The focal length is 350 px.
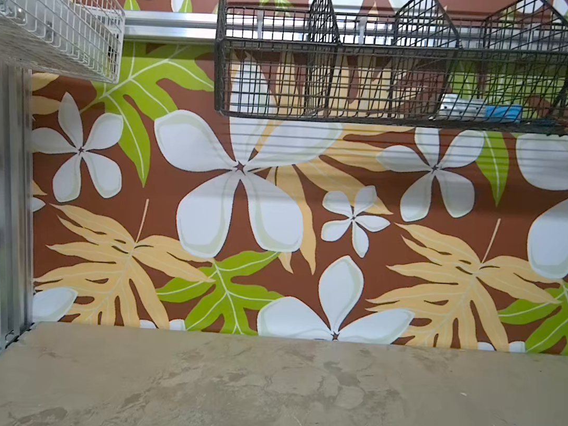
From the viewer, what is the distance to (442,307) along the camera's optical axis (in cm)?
57.0

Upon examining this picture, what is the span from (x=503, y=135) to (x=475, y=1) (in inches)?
6.64

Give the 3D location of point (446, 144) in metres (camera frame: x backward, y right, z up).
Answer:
(-0.533, 0.216, 0.089)

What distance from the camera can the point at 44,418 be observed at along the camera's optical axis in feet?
0.92

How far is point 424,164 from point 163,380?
428 millimetres

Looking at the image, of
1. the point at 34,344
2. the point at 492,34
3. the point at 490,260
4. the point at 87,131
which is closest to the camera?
the point at 34,344

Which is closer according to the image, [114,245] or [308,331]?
[114,245]

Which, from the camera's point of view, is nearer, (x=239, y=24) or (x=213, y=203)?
(x=239, y=24)

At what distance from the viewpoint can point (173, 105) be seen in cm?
46.7

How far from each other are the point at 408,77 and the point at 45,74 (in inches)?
18.56

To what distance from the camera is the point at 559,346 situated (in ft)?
1.97

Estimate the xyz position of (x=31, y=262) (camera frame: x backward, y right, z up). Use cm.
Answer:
(-45.7, -36.9, -6.9)

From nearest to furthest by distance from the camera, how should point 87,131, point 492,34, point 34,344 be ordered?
1. point 34,344
2. point 87,131
3. point 492,34

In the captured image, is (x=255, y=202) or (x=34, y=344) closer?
(x=34, y=344)

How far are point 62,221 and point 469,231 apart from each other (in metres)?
0.59

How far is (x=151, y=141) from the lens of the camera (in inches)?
18.50

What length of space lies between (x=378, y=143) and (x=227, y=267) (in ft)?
0.88

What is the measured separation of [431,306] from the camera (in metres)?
0.57

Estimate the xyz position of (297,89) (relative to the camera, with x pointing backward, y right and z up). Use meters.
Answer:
(-0.472, 0.014, 0.152)

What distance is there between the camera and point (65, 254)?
474 mm

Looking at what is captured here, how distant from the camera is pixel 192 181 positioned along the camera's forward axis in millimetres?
488

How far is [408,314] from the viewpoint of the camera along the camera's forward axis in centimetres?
56.4

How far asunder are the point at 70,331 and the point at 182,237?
188 mm
